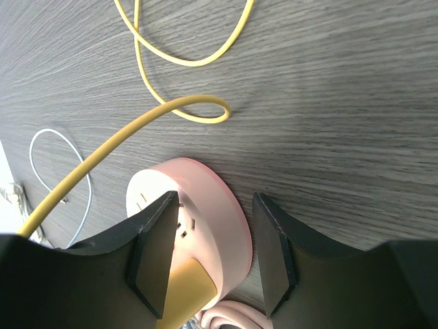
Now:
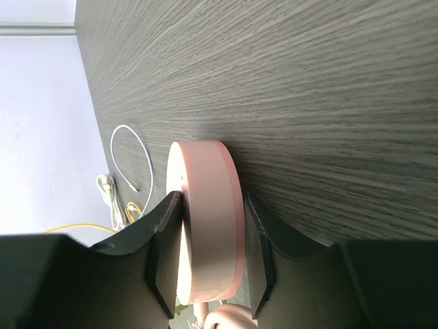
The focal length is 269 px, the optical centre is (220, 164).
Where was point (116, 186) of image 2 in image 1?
[25, 196]
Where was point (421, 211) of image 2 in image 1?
[383, 212]
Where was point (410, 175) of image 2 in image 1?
[377, 186]
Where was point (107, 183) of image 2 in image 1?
[13, 193]
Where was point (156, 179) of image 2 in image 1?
[95, 188]
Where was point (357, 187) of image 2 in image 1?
[332, 195]
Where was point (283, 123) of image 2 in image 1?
[263, 140]
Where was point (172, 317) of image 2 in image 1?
on the gripper
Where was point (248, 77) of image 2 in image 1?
[225, 95]
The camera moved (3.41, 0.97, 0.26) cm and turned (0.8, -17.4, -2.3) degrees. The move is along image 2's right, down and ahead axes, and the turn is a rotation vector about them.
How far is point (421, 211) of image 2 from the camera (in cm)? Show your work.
In image 1: (383, 212)
Lens distortion: small
With the camera's turn undone = (383, 212) rotated by (-0.8, 17.4, 2.3) degrees = (523, 241)
Disparity in x = 523 - 421 = 102 px
Pixels from centre = 523 - 220 = 303 px
Depth = (focal length · move right - pixels from centre · move ahead) / disparity = (269 · 3.41 - 303 · 0.26) / 102 = (917.29 - 78.78) / 102 = 838.51 / 102 = 8.2 cm
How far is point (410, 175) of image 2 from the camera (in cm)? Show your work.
In image 1: (377, 186)
Lens distortion: small
With the camera's turn undone = (377, 186) rotated by (-0.8, 17.4, 2.3) degrees = (514, 207)
Disparity in x = 514 - 410 = 104 px
Pixels from centre = 514 - 220 = 294 px
Depth = (focal length · move right - pixels from centre · move ahead) / disparity = (269 · 3.41 - 294 · 0.26) / 104 = (917.29 - 76.44) / 104 = 840.85 / 104 = 8.1 cm
